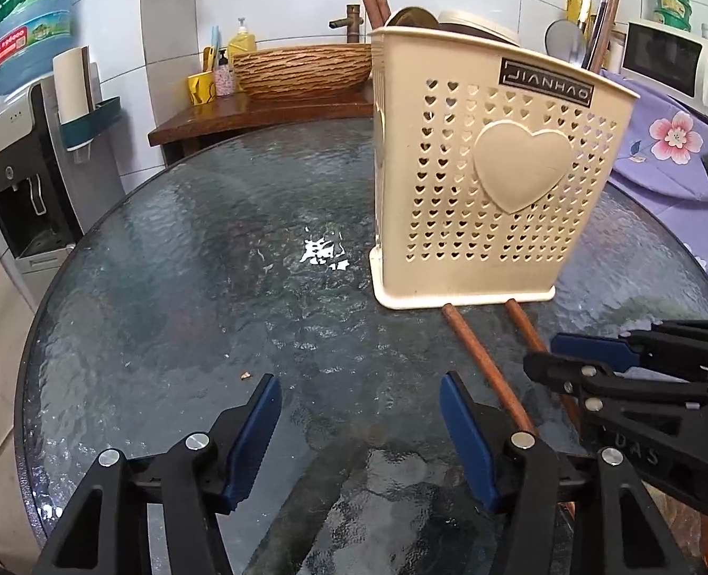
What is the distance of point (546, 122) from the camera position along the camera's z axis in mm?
117

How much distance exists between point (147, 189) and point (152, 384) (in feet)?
1.035

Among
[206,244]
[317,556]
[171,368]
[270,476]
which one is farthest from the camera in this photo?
[206,244]

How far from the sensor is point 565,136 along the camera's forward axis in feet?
0.393

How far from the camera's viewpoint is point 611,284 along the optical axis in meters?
0.222

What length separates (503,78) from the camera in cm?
10.4

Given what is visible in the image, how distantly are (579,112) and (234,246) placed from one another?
25.5 cm

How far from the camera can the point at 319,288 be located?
0.713ft

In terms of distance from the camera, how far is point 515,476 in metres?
0.062

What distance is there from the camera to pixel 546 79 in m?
0.101

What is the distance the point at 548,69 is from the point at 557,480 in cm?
15.0

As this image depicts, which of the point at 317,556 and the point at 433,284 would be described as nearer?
the point at 317,556

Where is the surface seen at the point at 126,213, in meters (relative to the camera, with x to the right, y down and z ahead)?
(-0.273, -0.089, 0.312)

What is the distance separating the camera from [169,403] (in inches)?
5.95

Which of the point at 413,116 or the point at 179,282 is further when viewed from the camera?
the point at 179,282

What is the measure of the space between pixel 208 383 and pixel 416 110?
6.71 inches

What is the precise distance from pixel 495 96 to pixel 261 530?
0.693ft

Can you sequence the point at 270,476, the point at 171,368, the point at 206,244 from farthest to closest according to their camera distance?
1. the point at 206,244
2. the point at 171,368
3. the point at 270,476

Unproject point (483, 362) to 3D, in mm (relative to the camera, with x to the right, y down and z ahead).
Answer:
(71, 41, 165)

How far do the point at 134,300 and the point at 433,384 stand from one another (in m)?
0.220

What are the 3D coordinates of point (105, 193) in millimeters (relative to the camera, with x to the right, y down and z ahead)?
(-684, -261, 672)

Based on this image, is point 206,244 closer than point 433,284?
No

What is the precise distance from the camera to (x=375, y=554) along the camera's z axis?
10.1 centimetres
